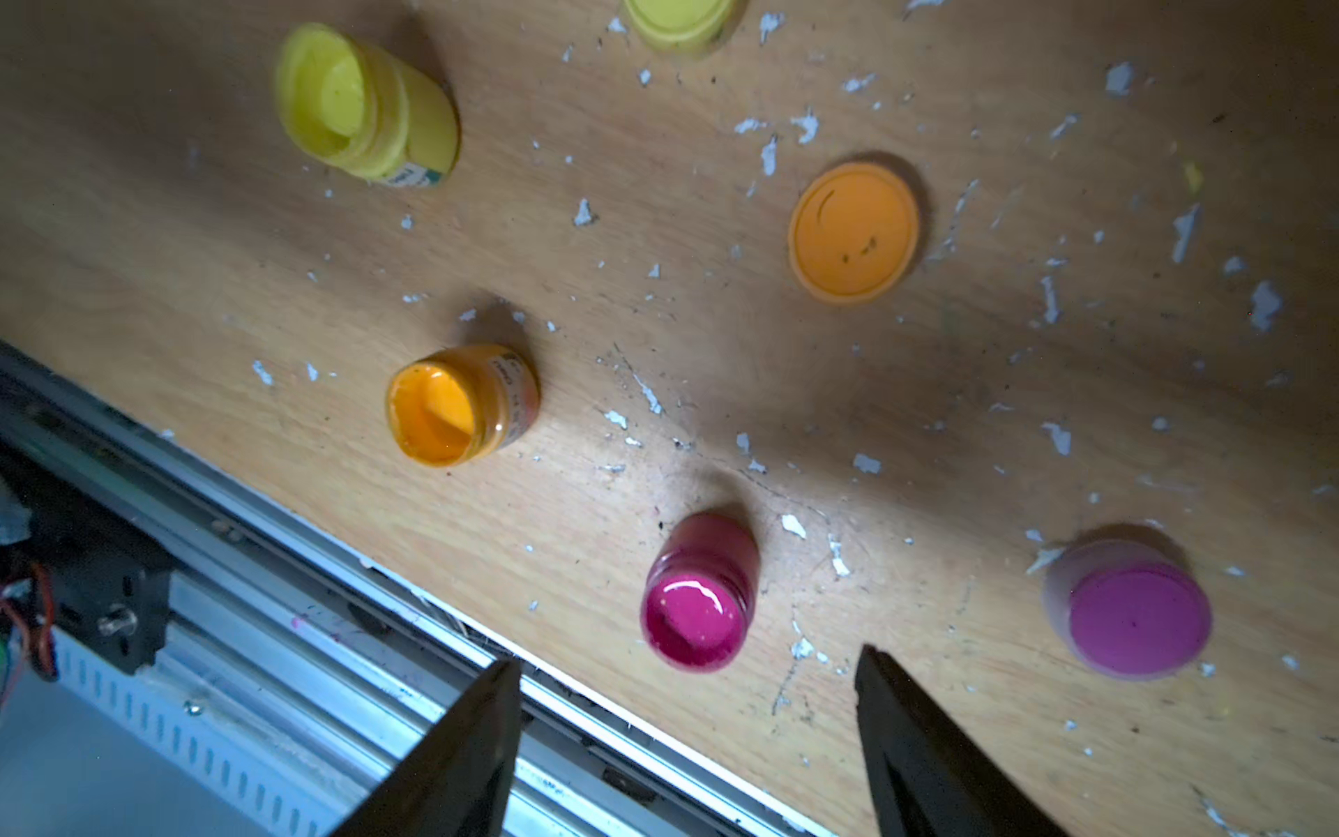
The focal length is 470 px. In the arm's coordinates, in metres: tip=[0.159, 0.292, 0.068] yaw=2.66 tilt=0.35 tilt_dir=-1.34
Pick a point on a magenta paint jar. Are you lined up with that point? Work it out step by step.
Magenta paint jar: pixel (699, 597)
Where the gripper would land: (709, 586)
Offset right in the picture ≈ -0.004 m
Offset up in the picture ≈ -0.004 m
Picture right, in the arm's axes = (cos(yaw), sin(yaw)) = (cos(2.66), sin(2.66)) = (-0.886, 0.463)
Picture up, in the arm's axes = (-sin(yaw), cos(yaw)) = (-0.463, -0.886)
Move = offset right × picture right + offset up × picture up = -0.004 × (-0.886, 0.463) + (-0.004) × (-0.463, -0.886) = (0.005, 0.002) m
Target = tip + move = (0.159, 0.292) + (0.005, 0.002) = (0.164, 0.294) m
Distance to move = √(0.005² + 0.002²) = 0.005 m
Lined up (within 0.02 m)? 0.005 < 0.02, so yes
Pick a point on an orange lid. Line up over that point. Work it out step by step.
Orange lid: pixel (858, 213)
Where the gripper would land: (709, 586)
Offset right in the picture ≈ 0.032 m
Offset up in the picture ≈ 0.091 m
Picture right, in the arm's axes = (cos(yaw), sin(yaw)) = (cos(2.66), sin(2.66)) = (-0.886, 0.463)
Picture up, in the arm's axes = (-sin(yaw), cos(yaw)) = (-0.463, -0.886)
Move = offset right × picture right + offset up × picture up = 0.032 × (-0.886, 0.463) + 0.091 × (-0.463, -0.886) = (-0.070, -0.066) m
Target = tip + move = (0.159, 0.292) + (-0.070, -0.066) = (0.089, 0.226) m
Distance to move = √((-0.070)² + (-0.066)²) = 0.096 m
Lined up to begin with (within 0.02 m)? 0.096 ≥ 0.02, so no
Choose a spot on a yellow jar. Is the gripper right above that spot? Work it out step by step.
Yellow jar: pixel (462, 399)
Where the gripper would land: (709, 586)
Offset right in the picture ≈ -0.073 m
Offset up in the picture ≈ 0.045 m
Picture right, in the arm's axes = (cos(yaw), sin(yaw)) = (cos(2.66), sin(2.66)) = (-0.886, 0.463)
Picture up, in the arm's axes = (-sin(yaw), cos(yaw)) = (-0.463, -0.886)
Move = offset right × picture right + offset up × picture up = -0.073 × (-0.886, 0.463) + 0.045 × (-0.463, -0.886) = (0.044, -0.074) m
Target = tip + move = (0.159, 0.292) + (0.044, -0.074) = (0.203, 0.218) m
Distance to move = √(0.044² + (-0.074)²) = 0.086 m
Lined up (within 0.02 m)? 0.086 ≥ 0.02, so no
